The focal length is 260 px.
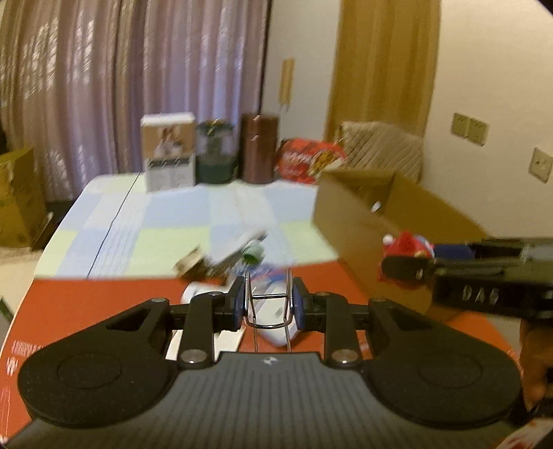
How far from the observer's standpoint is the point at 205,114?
139.7cm

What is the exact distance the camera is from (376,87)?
77.7 cm

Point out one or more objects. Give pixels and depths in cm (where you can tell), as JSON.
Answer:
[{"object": "wire clip", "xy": [270, 304]}, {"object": "cardboard box", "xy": [380, 221], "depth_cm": 34.2}, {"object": "white remote", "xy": [277, 332]}]

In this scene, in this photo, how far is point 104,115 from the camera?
1.20m

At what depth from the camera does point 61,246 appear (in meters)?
0.39

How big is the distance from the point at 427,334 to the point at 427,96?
1.15 meters

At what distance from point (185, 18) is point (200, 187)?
1151mm

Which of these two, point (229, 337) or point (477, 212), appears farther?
point (477, 212)

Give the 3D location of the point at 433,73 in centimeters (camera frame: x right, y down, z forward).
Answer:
(68.5, -62.1, 80.1)

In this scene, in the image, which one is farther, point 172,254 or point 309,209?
point 309,209

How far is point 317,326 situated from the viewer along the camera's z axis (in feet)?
0.33

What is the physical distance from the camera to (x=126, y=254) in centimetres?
41.7

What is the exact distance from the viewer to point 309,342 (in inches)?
12.27

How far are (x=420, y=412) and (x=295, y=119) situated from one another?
1103 mm

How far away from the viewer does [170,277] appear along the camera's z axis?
389 millimetres

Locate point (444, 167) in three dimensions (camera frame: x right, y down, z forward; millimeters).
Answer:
(712, -220, 869)

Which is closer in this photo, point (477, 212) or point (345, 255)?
point (345, 255)

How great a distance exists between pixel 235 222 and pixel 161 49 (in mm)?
1262
